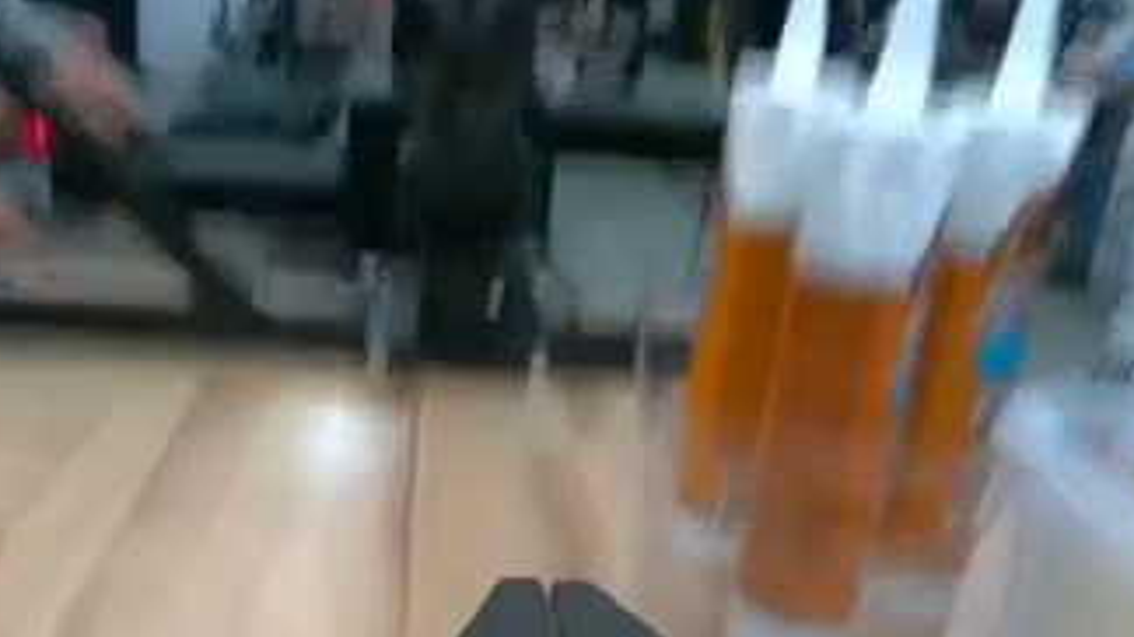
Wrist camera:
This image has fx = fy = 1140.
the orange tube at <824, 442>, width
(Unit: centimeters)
Something like 4 cm.
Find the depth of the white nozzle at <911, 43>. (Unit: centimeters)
About 38 cm.
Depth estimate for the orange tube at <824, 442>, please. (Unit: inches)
Somewhere near 16 in.
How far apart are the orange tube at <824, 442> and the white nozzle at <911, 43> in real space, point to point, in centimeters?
Looks like 14 cm.
